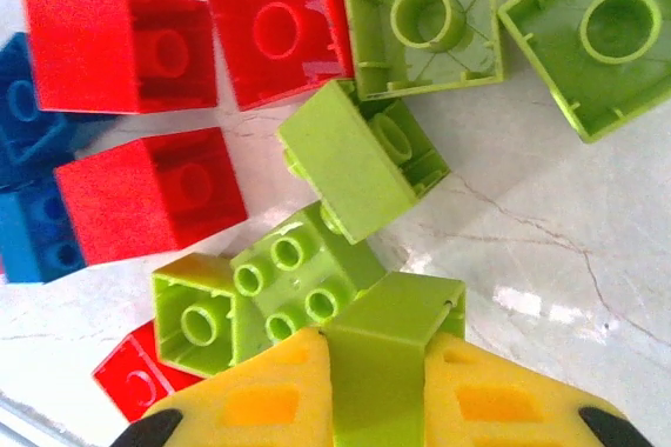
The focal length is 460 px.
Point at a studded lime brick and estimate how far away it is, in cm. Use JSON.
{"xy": [369, 160], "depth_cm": 9.6}
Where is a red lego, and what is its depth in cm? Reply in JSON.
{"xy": [277, 9], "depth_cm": 10.8}
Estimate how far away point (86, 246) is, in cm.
13.7
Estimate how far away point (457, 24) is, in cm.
9.8
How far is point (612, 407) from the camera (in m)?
0.063
